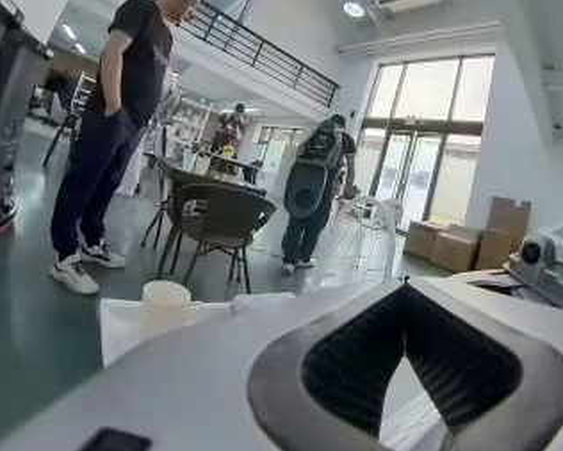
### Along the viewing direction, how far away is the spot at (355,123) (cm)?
602.5 cm

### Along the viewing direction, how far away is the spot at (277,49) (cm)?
556.8 cm

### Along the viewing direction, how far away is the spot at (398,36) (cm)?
457.9 cm

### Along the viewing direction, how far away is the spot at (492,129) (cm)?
340.4 cm

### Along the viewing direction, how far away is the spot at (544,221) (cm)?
277.8 cm

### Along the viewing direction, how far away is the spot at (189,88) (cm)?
629.0 cm

